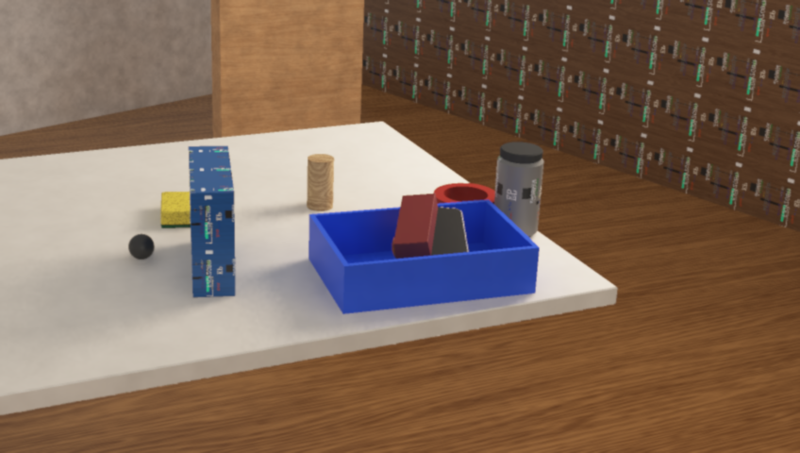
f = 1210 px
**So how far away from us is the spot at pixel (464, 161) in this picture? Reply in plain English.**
The camera depth at the spot at pixel (464, 161) is 523 centimeters.

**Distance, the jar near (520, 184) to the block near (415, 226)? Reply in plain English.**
The Euclidean distance from the jar near (520, 184) to the block near (415, 226) measures 25 centimeters.

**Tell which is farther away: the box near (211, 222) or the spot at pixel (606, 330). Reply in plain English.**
In terms of distance to the camera, between the box near (211, 222) and the spot at pixel (606, 330) the larger belongs to the spot at pixel (606, 330).

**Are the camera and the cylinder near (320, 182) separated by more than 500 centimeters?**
no

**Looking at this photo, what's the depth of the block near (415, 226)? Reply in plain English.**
The depth of the block near (415, 226) is 180 centimeters.

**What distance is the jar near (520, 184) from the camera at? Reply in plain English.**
The z-distance from the camera to the jar near (520, 184) is 196 centimeters.

